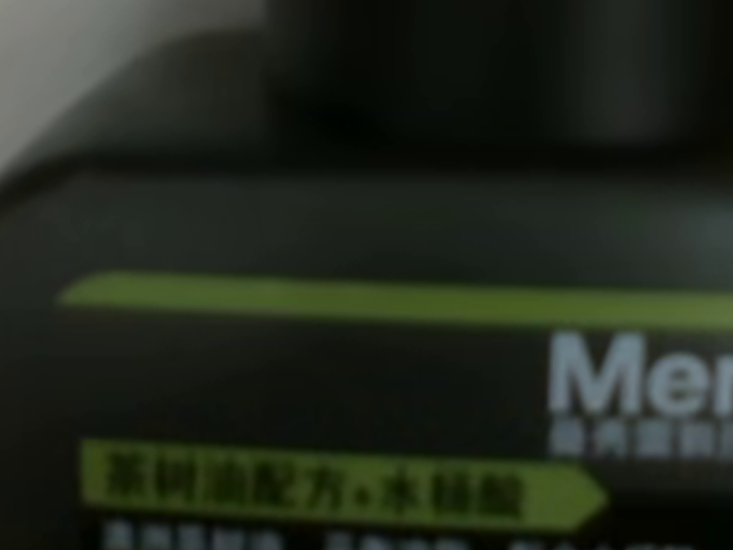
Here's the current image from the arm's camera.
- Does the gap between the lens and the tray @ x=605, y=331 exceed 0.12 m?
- I can't see the tray here.
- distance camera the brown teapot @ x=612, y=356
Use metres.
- I don't see the brown teapot anywhere in the frame.
